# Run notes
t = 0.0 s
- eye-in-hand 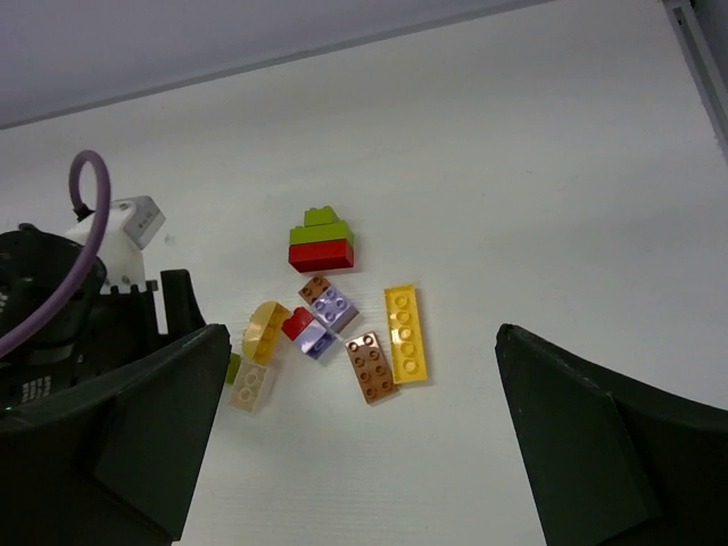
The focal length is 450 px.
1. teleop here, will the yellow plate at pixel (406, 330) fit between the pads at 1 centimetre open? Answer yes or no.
No
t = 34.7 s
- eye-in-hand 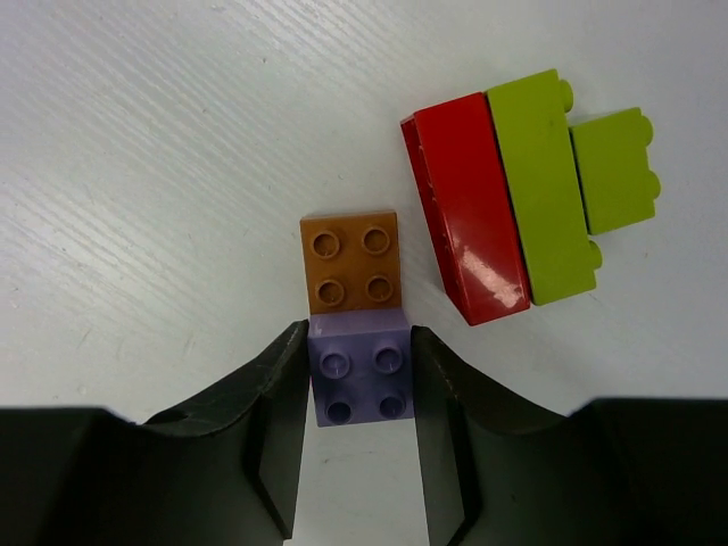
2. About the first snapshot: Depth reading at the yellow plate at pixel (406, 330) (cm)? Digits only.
43.6
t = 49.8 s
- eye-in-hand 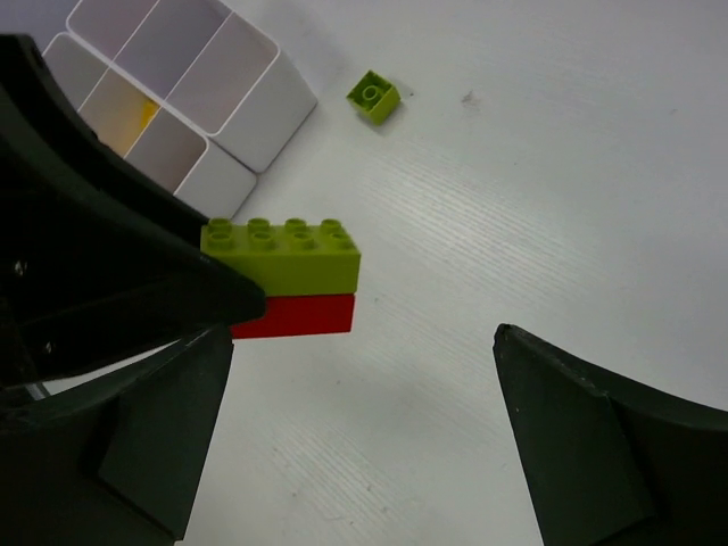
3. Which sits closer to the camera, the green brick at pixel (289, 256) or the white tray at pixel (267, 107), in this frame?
green brick
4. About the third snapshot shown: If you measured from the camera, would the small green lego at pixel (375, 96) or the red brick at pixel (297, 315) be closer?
red brick
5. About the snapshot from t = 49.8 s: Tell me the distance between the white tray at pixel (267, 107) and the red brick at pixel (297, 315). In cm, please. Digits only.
24.9
